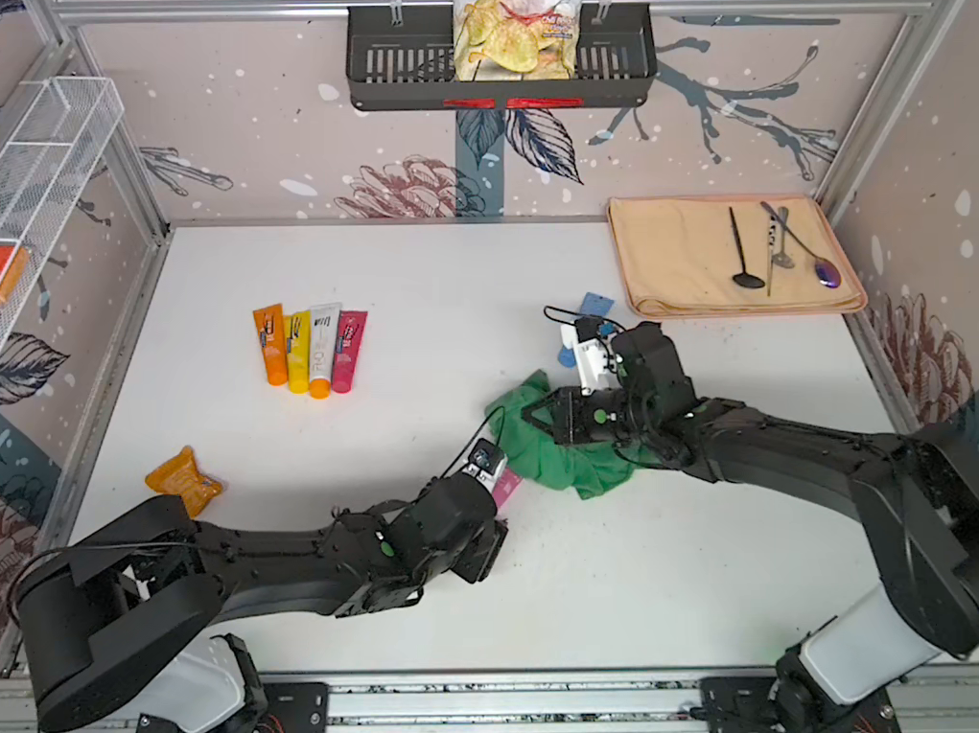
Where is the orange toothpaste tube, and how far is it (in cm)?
(270, 321), 108.7 cm
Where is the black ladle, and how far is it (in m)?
(743, 279), 1.151 m
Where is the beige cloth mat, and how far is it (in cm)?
(683, 255), 117.8 cm
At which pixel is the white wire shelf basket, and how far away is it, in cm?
(51, 134), 91.2 cm
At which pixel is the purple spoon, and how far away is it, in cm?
(828, 275), 113.9 cm
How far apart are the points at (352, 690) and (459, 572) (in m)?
0.18
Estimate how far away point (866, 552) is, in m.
0.50
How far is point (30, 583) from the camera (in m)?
0.46
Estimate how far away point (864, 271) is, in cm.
116.7
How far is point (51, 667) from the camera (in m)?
0.43
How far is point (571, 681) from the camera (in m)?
0.79
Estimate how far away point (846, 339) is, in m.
1.09
